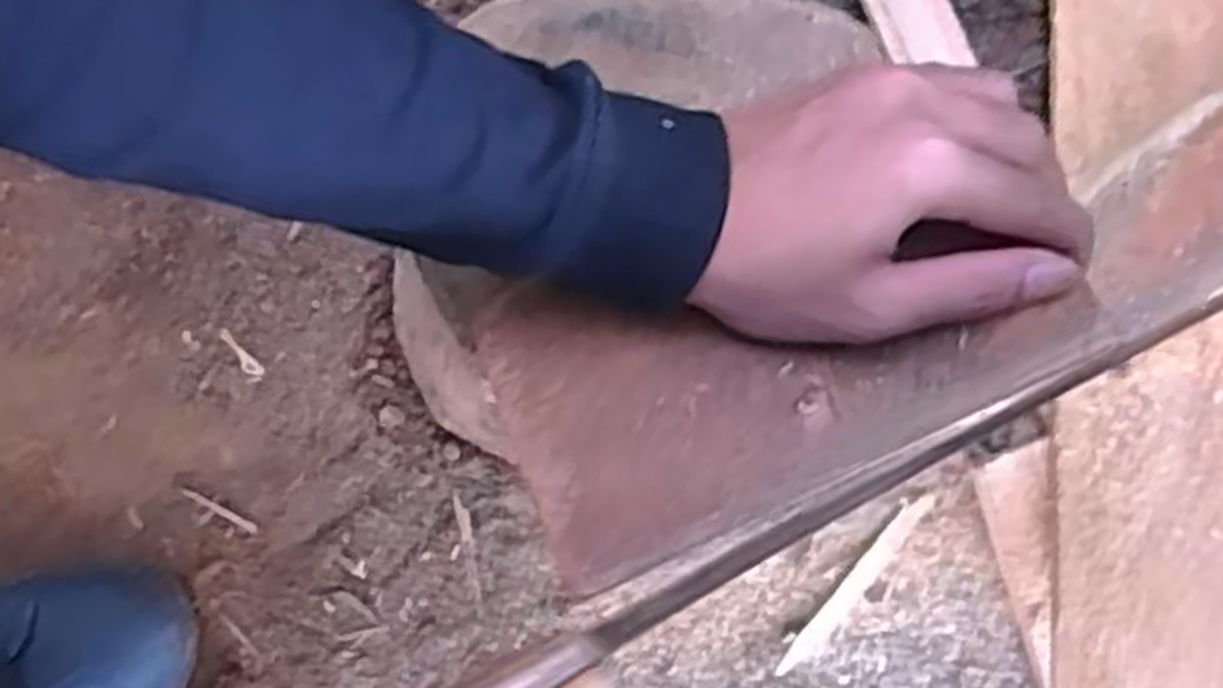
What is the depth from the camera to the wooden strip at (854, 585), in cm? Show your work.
Edges: (935, 494), (782, 676)
Real size across the line of sight ≈ 10.6 cm
Apparent size = √((935 - 782)² + (676 - 494)²) = 238 px
Focal length ≈ 1150 px
Distance from the camera = focal length × real size / apparent size = 1150 × 10.6 / 238 = 51.2 cm
